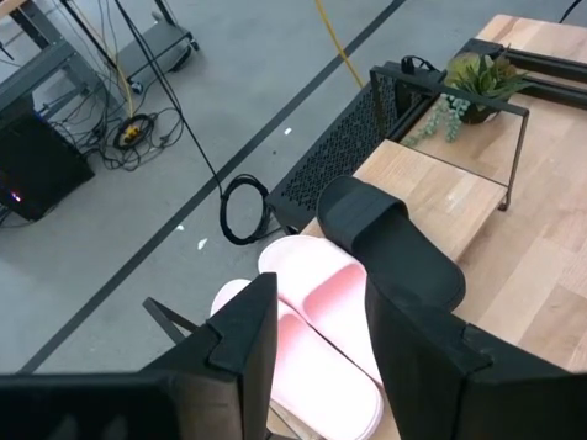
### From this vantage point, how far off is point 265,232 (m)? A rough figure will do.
1.69 m.

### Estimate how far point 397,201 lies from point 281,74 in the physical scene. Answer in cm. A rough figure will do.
202 cm.

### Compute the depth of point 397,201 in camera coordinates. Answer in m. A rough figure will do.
0.49 m.

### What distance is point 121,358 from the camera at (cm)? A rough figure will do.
160 cm.

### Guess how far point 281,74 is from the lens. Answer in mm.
2322 mm.

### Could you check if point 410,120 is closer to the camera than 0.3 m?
No.

